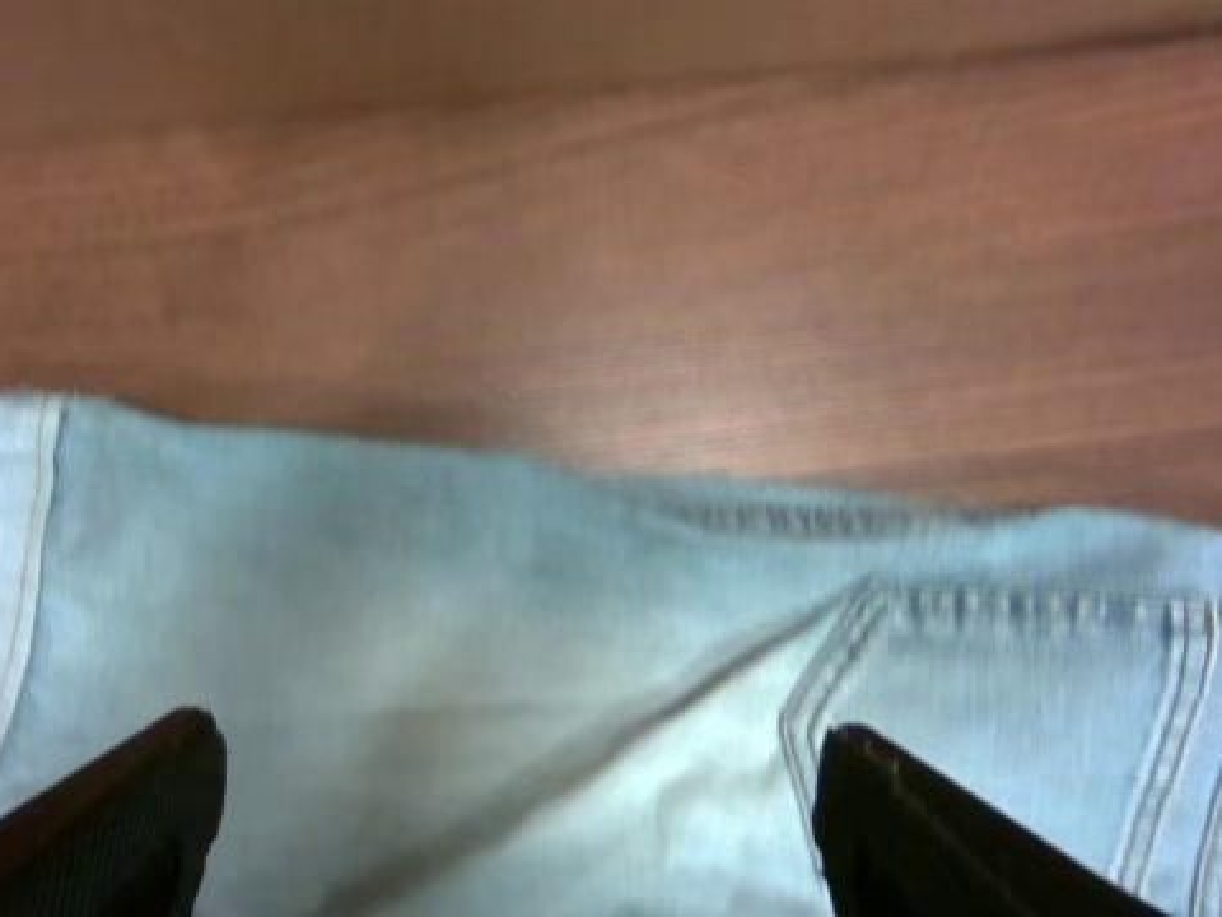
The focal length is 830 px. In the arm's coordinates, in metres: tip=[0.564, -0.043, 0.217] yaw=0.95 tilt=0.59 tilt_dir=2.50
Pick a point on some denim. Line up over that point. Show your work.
Denim: at (525, 661)
Spot straight below the gripper: (509, 628)
Error right in the image ≈ 0.006 m
Error up in the image ≈ -0.012 m
Image right, in the arm's axes = (cos(yaw), sin(yaw)) = (cos(0.95), sin(0.95)) = (0.582, 0.813)
Image up, in the arm's axes = (-sin(yaw), cos(yaw)) = (-0.813, 0.582)
Move = error right × image right + error up × image up = 0.006 × (0.582, 0.813) + (-0.012) × (-0.813, 0.582) = (0.013, -0.002) m
Target = tip + move = (0.564, -0.043) + (0.013, -0.002) = (0.577, -0.045) m
Length of the move = √(0.013² + (-0.002)²) = 0.013 m
Lined up already (within 0.02 m)? 0.013 < 0.02, so yes
